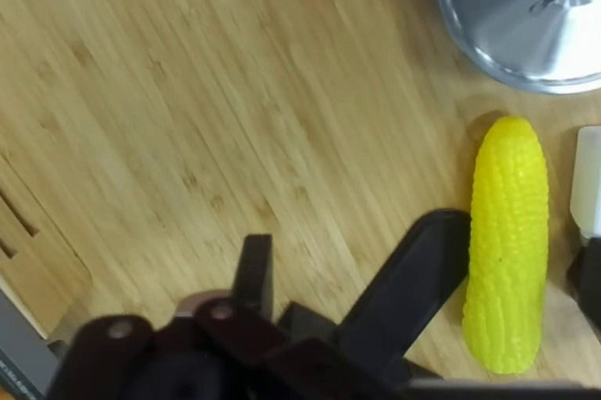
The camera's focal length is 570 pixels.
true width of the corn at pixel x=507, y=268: 41mm
